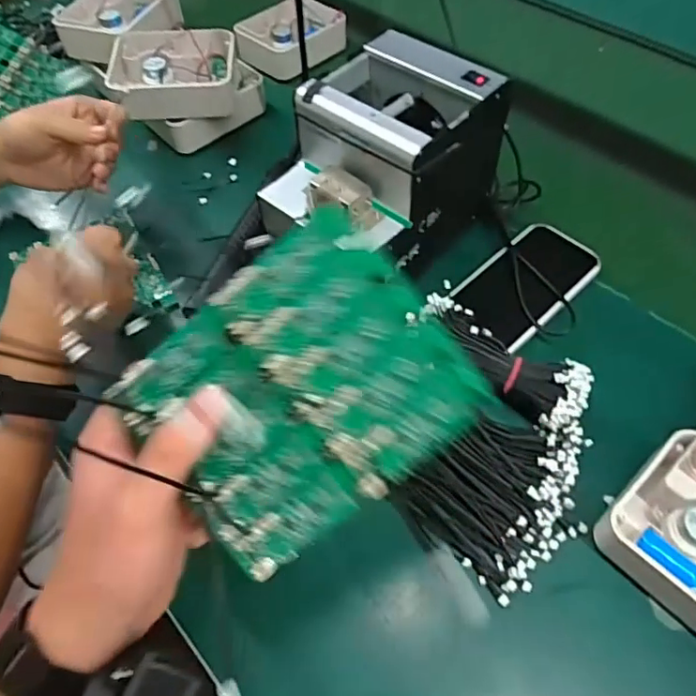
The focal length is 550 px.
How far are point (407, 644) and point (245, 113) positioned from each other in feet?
1.85

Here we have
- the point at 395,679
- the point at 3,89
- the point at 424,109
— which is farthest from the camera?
the point at 3,89

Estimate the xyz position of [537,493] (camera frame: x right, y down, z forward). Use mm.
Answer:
(131, 100, 378)

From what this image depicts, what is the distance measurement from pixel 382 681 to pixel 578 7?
2.875 ft

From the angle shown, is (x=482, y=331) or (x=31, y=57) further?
(x=31, y=57)

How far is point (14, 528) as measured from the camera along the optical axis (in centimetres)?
36.4

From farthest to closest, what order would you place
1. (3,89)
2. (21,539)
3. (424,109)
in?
(3,89), (424,109), (21,539)

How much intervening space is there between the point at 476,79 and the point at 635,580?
0.38 metres

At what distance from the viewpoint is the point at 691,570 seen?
337 millimetres

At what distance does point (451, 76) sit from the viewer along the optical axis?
0.43m

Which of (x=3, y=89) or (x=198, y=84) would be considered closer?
(x=198, y=84)

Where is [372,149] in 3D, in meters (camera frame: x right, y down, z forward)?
(0.019, -0.148, 0.409)

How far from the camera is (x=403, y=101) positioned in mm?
446

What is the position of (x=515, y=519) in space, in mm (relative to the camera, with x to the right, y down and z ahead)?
(115, 117, 376)

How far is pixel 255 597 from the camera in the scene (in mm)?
435

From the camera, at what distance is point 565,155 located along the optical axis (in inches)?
23.10

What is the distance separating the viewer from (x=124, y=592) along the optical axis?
25.8 centimetres

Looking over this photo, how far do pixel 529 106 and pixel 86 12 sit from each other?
527 mm

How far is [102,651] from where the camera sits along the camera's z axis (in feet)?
0.85

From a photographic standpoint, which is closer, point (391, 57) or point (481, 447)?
point (481, 447)

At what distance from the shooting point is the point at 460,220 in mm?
513

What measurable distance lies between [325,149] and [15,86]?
434 mm

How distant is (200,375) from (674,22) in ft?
2.70
